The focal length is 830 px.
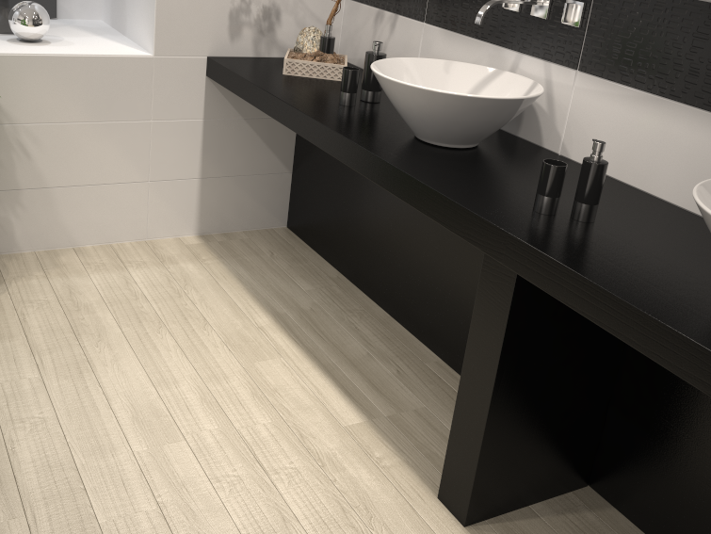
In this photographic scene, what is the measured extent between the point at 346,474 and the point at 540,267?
3.01 feet

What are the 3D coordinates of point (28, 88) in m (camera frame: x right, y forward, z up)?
(-1.30, 3.24, 0.71)

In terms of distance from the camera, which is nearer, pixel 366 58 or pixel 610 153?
pixel 610 153

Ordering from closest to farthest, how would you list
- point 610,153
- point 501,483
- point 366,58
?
point 501,483, point 610,153, point 366,58

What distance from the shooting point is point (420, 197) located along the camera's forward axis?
231 cm

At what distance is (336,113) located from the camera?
2.90 meters

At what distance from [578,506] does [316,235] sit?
1.83 meters

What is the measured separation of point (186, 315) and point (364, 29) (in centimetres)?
150

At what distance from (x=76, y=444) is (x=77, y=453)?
0.04m

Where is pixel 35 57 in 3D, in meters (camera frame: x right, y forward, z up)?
(-1.26, 3.20, 0.82)

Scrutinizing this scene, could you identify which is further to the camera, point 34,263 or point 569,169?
point 34,263

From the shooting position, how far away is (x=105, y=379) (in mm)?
2745

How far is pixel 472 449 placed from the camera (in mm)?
2253

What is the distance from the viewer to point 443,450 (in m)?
2.63

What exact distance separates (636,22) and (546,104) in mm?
432

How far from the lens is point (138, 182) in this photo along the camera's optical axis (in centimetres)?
365

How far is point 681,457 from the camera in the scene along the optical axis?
2.26 meters

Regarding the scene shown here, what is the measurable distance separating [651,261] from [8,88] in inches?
98.0

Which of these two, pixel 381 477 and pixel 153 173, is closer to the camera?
pixel 381 477

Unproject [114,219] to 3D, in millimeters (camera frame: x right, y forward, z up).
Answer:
(-1065, 3658, 208)

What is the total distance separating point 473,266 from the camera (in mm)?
2910

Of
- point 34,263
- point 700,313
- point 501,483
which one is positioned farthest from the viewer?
point 34,263

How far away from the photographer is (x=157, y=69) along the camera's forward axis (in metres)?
3.47
